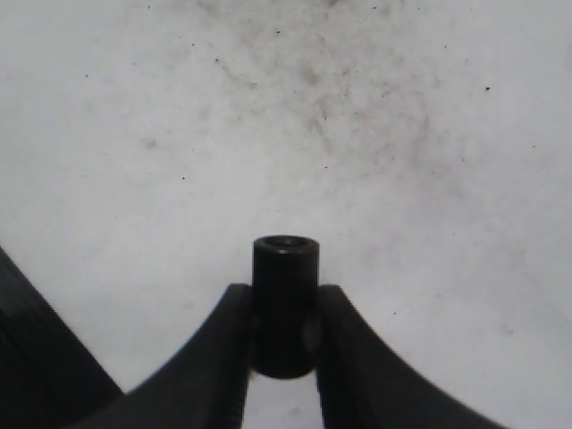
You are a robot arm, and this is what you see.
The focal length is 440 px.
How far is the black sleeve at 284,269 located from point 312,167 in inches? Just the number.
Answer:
9.5
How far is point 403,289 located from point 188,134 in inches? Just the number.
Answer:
8.1
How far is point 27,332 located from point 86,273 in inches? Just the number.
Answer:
2.0
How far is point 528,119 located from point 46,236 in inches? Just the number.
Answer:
15.4
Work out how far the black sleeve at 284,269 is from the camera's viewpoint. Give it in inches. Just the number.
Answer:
4.2
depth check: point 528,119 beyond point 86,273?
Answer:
yes
